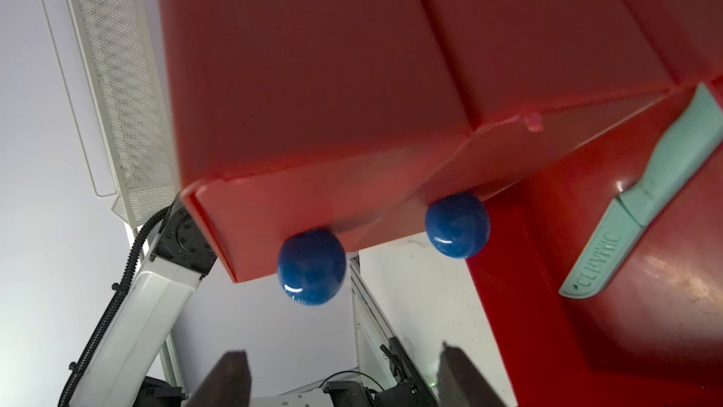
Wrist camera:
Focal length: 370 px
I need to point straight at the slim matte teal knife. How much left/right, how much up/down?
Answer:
0.159 m to the right, then 0.025 m up
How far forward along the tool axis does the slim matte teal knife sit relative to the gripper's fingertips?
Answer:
0.091 m
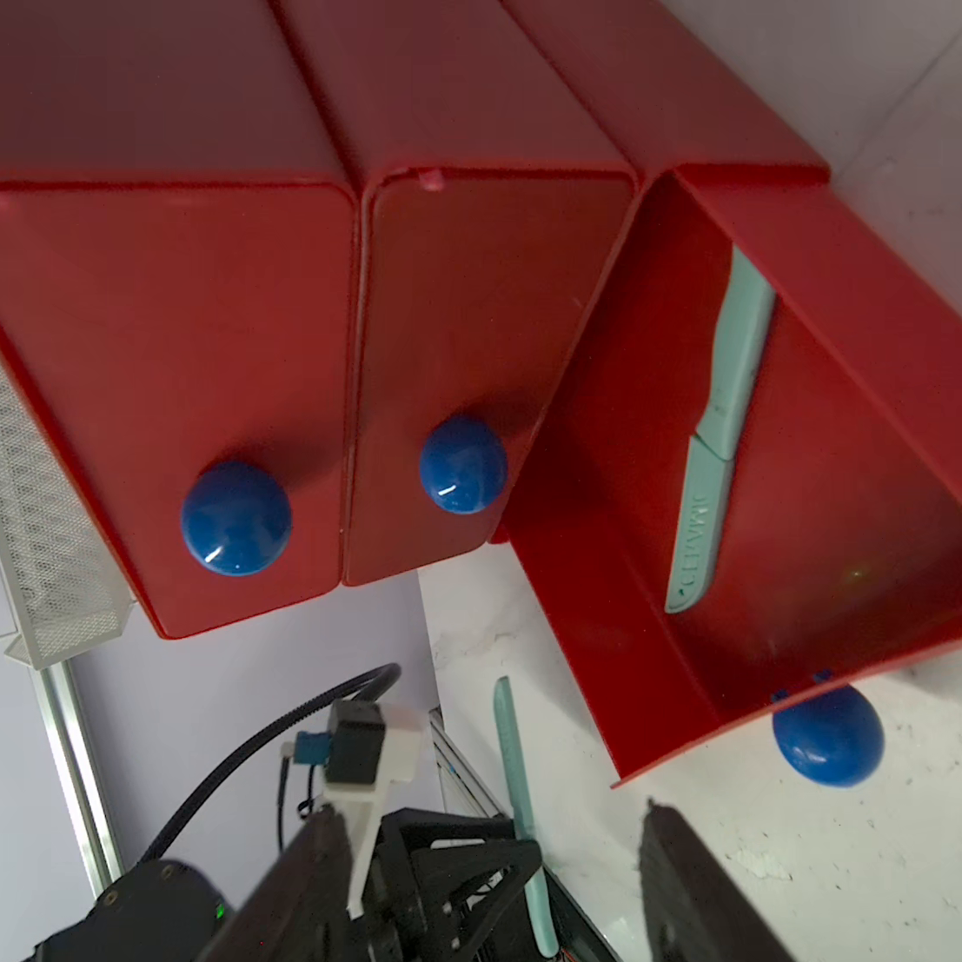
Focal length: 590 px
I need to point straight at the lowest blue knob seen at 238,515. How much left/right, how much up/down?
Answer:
0.071 m to the left, then 0.013 m up
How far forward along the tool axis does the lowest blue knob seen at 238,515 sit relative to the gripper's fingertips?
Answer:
0.084 m
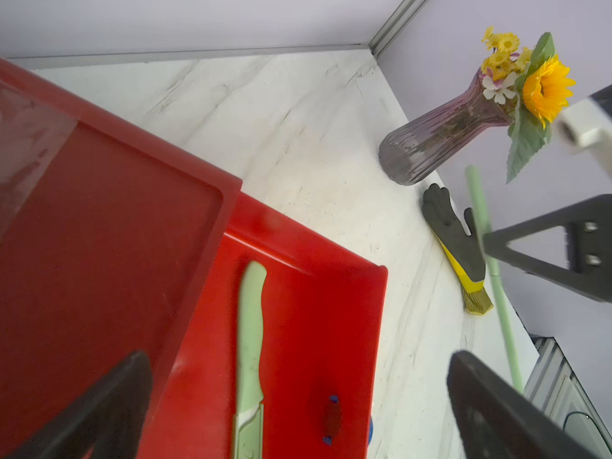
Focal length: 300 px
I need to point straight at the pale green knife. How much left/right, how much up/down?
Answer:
0.037 m to the left, then 0.110 m down
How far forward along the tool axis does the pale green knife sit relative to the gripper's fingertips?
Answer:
0.064 m
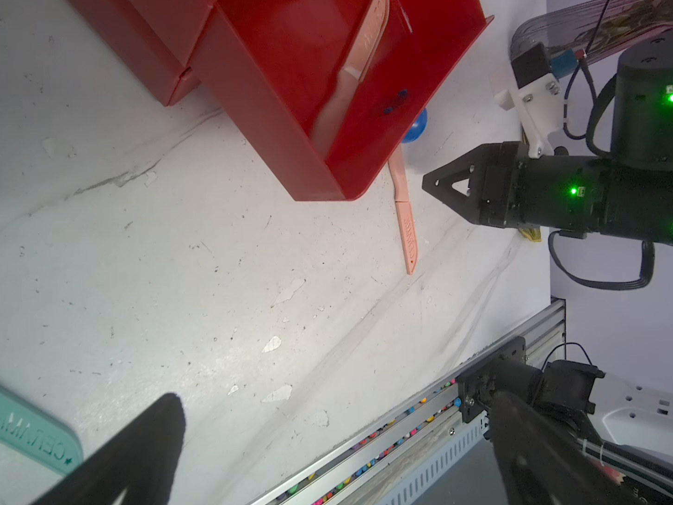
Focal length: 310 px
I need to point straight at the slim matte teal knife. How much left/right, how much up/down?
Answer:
0.198 m to the left, then 0.082 m down
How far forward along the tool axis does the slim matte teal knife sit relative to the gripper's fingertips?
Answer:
0.056 m
